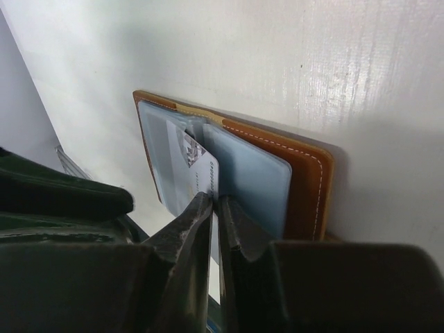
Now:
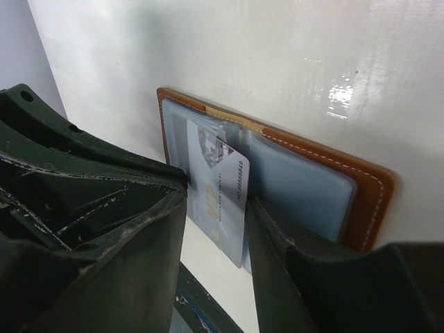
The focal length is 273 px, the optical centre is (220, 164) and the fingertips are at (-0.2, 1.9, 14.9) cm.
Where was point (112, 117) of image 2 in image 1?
[95, 124]
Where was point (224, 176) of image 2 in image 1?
[200, 176]
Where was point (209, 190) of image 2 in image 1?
[189, 188]
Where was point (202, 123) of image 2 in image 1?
[174, 120]
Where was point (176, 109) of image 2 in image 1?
[151, 109]
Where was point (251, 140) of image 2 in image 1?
[214, 133]
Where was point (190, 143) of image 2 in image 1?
[171, 144]
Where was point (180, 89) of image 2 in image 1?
[154, 91]
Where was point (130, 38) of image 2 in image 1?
[107, 49]
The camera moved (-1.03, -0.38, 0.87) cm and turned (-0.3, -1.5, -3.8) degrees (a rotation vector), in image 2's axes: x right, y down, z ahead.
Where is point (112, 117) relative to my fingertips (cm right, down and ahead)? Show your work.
Match in image 1: (95, 124)
Lens distortion: small
Without the rotation = (95, 124) rotated by (0.3, 1.5, 3.8) degrees = (106, 115)
Shift in x = 106 - 112 = -6 px, too small to triangulate
Depth by eye ≈ 31.3 cm
Right of the camera = (x - centre x) · depth / focal length = (112 - 220) · 31.3 / 273 = -12.4 cm
Down from the camera = (y - centre y) · depth / focal length = (117 - 164) · 31.3 / 273 = -5.4 cm
From the fingertips = (right, down, depth) - fingertips = (-12.4, -5.4, 31.3) - (-0.2, 1.9, 14.9) = (-12.2, -7.3, 16.4) cm
Between the fingers? no
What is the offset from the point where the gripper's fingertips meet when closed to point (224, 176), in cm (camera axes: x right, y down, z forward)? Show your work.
Match in image 1: (200, 176)
Lens distortion: small
Without the rotation = (200, 176) rotated by (0.3, 1.5, 3.8) degrees = (206, 173)
Shift in x = 206 - 224 = -18 px
Pixels from centre = 206 - 220 = -14 px
Depth = (focal length · move right - pixels from centre · move ahead) / shift = (273 · (-1.03) - (-14) · 0.87) / (-18) = (-281.19 - (-12.18)) / (-18) = -269.01 / (-18) = 14.9 cm
Right of the camera = (x - centre x) · depth / focal length = (224 - 220) · 14.9 / 273 = 0.2 cm
Down from the camera = (y - centre y) · depth / focal length = (176 - 164) · 14.9 / 273 = 0.7 cm
From the fingertips = (right, down, depth) - fingertips = (0.2, 0.7, 14.9) - (-0.2, 1.9, 14.9) = (0.4, -1.2, 0.0) cm
Between the fingers? maybe
